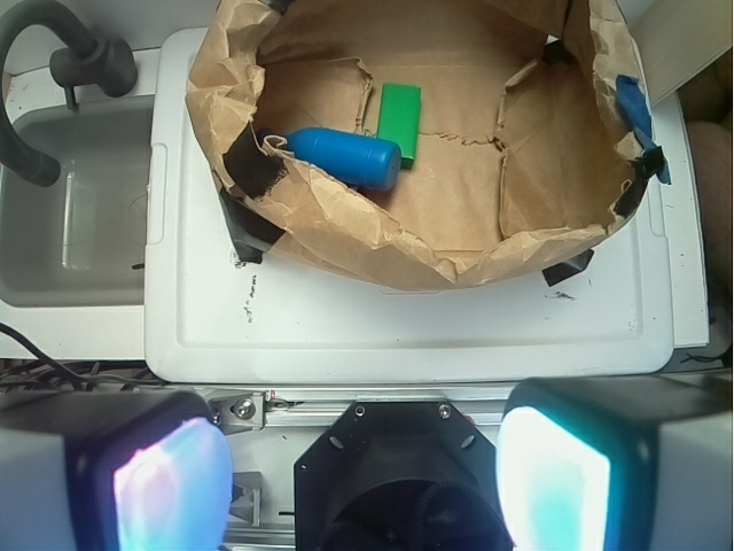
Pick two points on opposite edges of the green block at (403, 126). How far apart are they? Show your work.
Actual span: about 3.0 cm
Endpoints: (378, 124), (418, 128)
Span in pixels = sqrt((418 - 378)^2 + (128 - 124)^2) = 40 px
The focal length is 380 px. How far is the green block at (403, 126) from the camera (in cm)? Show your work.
Depth = focal length * actual span / span in pixels = 380 * 3.0 / 40 = 28.5 cm
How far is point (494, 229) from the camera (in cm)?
28.7
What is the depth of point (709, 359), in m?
0.278
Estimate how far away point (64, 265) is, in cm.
35.5
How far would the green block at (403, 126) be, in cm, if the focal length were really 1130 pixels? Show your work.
Depth = focal length * actual span / span in pixels = 1130 * 3.0 / 40 = 84.8 cm
